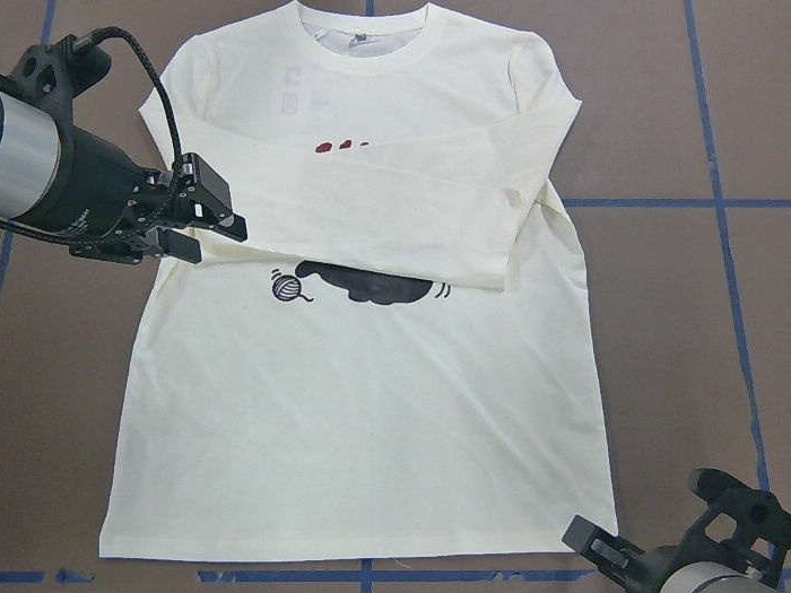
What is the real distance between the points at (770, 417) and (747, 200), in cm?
24.9
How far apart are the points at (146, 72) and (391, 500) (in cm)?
58.8
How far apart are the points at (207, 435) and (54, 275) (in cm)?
25.1
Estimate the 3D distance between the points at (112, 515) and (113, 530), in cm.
1.4
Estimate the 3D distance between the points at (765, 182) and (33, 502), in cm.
86.3
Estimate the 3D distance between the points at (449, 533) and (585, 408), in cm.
18.9
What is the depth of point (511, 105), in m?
0.939
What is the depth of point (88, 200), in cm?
52.8
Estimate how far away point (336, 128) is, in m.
0.933
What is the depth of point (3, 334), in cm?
83.6
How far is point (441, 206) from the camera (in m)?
0.889
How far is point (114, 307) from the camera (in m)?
0.854
